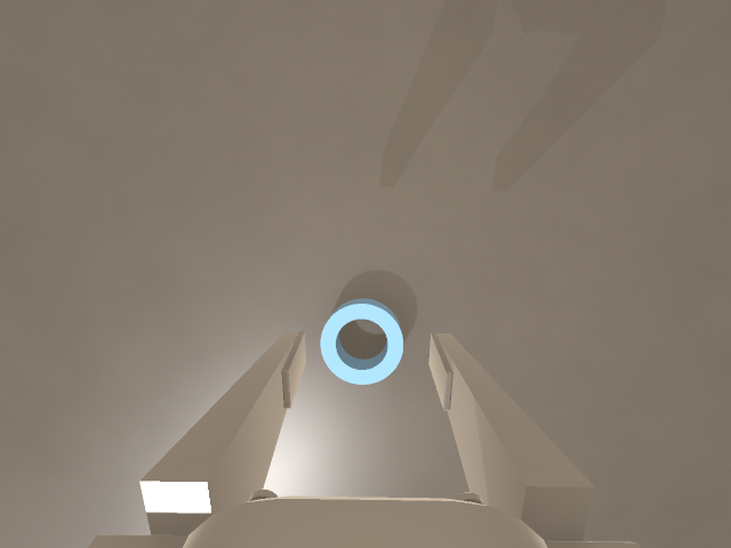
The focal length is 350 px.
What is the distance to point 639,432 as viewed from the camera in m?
0.228

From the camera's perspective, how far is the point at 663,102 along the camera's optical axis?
20.8 centimetres

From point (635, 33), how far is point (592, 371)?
20.8 centimetres

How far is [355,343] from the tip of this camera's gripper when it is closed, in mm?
83

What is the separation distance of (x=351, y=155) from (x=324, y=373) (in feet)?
0.473

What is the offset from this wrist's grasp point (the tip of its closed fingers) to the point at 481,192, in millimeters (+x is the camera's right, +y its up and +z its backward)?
(72, 83, -69)

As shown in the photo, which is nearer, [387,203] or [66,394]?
[387,203]

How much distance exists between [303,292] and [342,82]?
0.441 feet

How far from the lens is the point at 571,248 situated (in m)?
0.218

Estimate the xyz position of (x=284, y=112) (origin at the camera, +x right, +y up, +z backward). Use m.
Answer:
(-0.051, 0.102, -0.217)

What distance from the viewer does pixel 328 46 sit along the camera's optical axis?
212 millimetres

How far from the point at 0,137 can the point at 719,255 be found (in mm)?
466

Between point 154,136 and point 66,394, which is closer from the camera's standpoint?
point 154,136

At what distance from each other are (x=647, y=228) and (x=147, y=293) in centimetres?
32.5

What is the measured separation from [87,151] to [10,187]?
59 millimetres

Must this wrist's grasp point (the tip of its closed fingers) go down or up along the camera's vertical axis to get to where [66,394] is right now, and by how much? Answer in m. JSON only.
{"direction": "down", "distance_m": 0.053}

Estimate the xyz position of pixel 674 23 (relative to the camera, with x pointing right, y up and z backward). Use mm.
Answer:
(182, 147, -203)

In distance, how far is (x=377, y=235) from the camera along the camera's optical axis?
0.223m

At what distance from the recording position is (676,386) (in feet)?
0.735

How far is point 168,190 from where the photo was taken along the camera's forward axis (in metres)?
0.225

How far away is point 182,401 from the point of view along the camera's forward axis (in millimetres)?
239

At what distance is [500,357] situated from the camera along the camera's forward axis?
22.7 centimetres

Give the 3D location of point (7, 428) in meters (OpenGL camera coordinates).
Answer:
(-0.256, -0.111, -0.247)

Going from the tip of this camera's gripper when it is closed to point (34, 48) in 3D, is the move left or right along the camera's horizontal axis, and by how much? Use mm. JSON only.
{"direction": "left", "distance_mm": 211}
